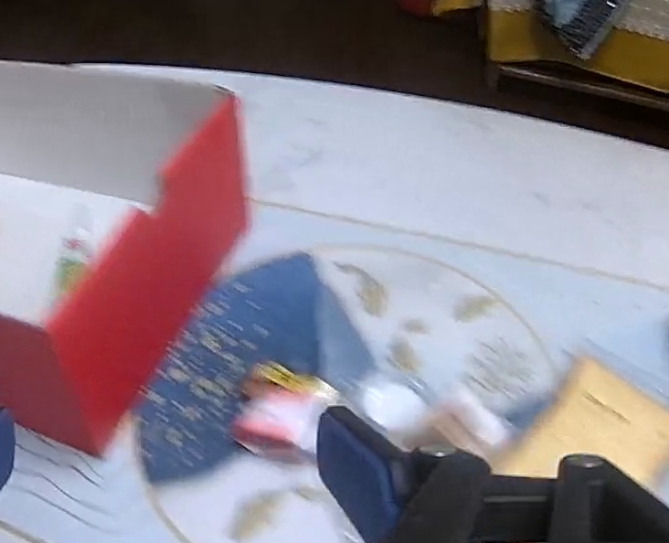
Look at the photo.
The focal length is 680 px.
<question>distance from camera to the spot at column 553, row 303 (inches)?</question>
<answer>17.2 inches</answer>
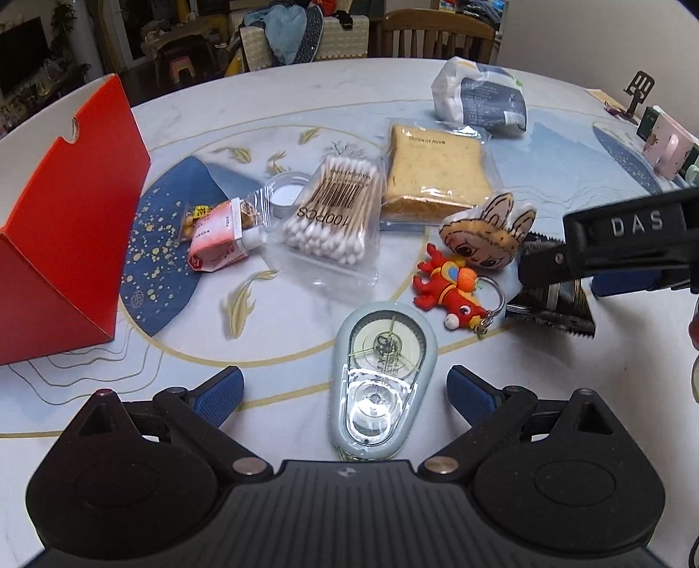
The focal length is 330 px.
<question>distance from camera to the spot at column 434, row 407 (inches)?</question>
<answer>6.1 inches</answer>
